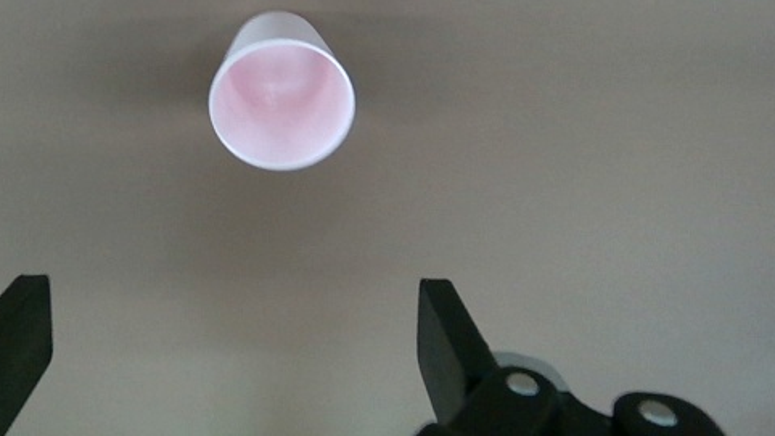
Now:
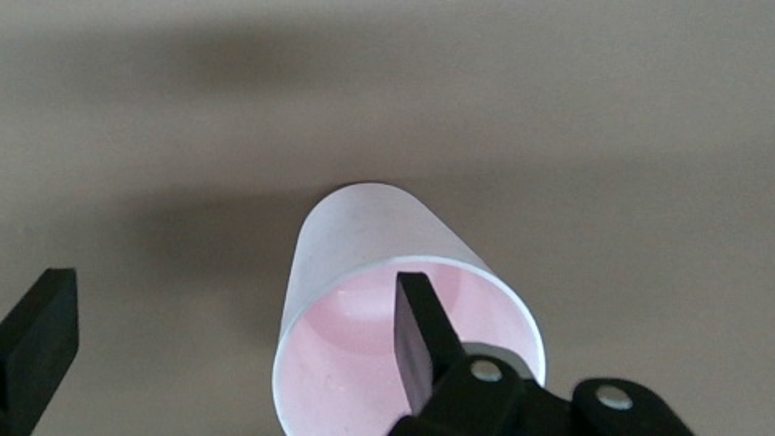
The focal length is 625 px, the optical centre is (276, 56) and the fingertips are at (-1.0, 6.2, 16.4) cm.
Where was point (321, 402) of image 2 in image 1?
[239, 127]
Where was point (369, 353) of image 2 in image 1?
[268, 110]
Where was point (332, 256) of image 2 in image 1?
[245, 38]
